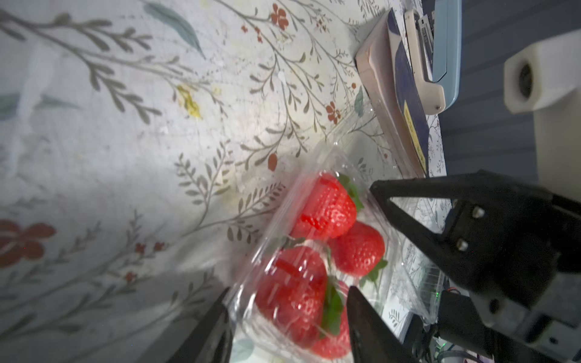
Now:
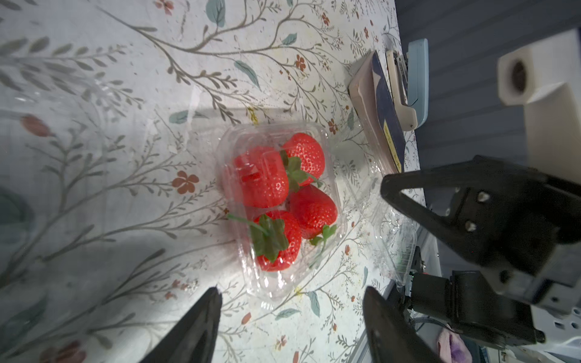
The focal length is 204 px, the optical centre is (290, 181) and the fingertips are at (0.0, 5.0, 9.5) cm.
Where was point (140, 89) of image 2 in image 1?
out of view
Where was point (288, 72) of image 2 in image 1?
[258, 30]
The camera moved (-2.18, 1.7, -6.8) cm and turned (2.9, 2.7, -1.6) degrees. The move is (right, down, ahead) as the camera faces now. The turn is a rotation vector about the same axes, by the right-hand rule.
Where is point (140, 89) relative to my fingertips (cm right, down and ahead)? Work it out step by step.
Match in image 1: out of view, so can't triangulate
Depth by eye ~ 11.1 cm
Right of the camera ~ -8.1 cm
Down from the camera ~ -4.7 cm
From the fingertips = (right, down, depth) - fingertips = (-8.1, -4.7, 11.1) - (0.0, 5.0, 9.5) = (-8.1, -9.7, 1.6) cm
Between the fingers? no
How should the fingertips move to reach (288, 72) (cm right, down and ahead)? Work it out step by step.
Match in image 1: (258, 30)
Lens distortion: small
With the camera's turn undone = (258, 30) rotated by (-2.9, -2.7, 1.6) degrees = (253, 43)
Parallax in x = 253 - 288 = -35 px
Pixels from centre = 253 - 290 = -37 px
Depth = (focal length * move right - pixels from centre * move ahead) / parallax = (204 * (-2.18) - (-37) * (-6.8)) / (-35) = (-444.72 - 251.6) / (-35) = -696.32 / (-35) = 19.9 cm
Right of the camera ~ -0.1 cm
Down from the camera ~ -10.0 cm
From the fingertips = (right, down, depth) - fingertips = (-0.1, -10.0, 19.9) - (0.0, 5.0, 9.5) = (-0.1, -15.0, 10.4) cm
Between the fingers? no
